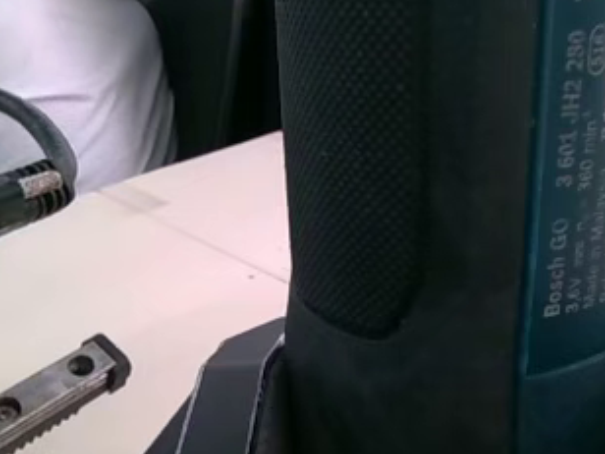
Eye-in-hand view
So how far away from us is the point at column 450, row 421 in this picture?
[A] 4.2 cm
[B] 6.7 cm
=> B
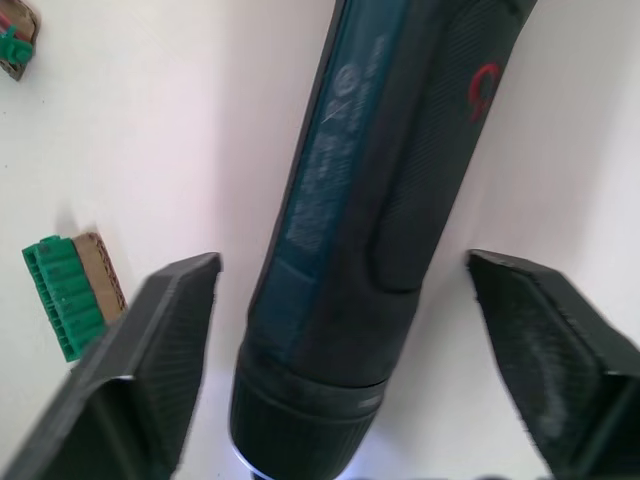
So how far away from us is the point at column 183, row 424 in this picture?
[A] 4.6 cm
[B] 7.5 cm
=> B
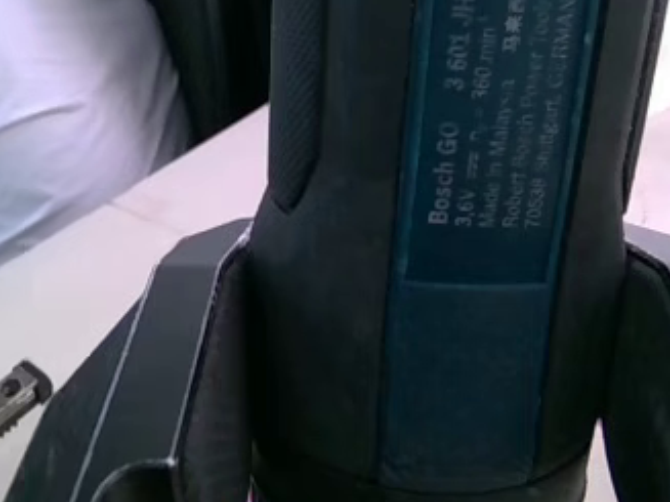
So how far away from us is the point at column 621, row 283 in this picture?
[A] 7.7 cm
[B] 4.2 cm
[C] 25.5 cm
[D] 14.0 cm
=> A
